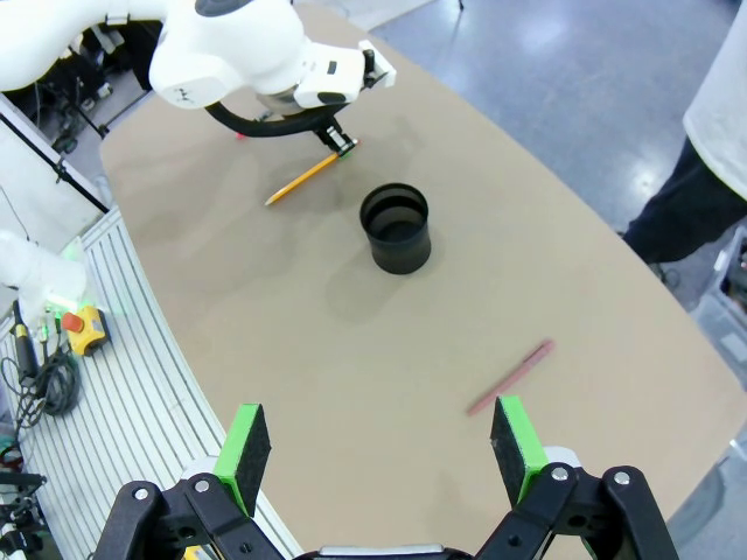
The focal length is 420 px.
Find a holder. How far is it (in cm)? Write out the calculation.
Location: (395, 228)
Edge pixels: (391, 183), (399, 274)
Size in the image = √((399 - 391)² + (274 - 183)²) = 91 px
Actual size ≈ 11.9 cm
Distance from the camera = focal length · actual size / size in the image = 420 · 11.9 / 91 = 54.9 cm
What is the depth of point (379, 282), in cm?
57.2
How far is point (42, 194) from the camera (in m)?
1.467
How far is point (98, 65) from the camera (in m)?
2.245
